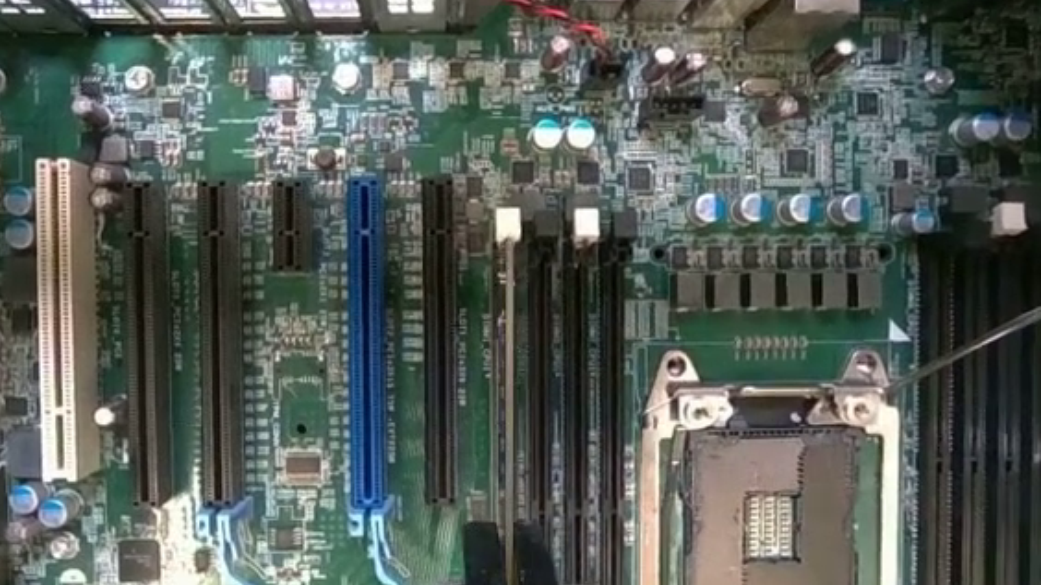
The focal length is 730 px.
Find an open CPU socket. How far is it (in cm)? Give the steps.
Pixel: (766, 519)
Edge pixels: (638, 508), (898, 506)
Span in the image = √((898 − 638)² + (508 − 506)²) = 260 px
Physical span ≈ 7.7 cm
Distance = focal length × physical span / span in the image = 730 × 7.7 / 260 = 21.6 cm
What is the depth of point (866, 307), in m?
0.203
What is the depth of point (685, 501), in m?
0.208
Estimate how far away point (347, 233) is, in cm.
19.8
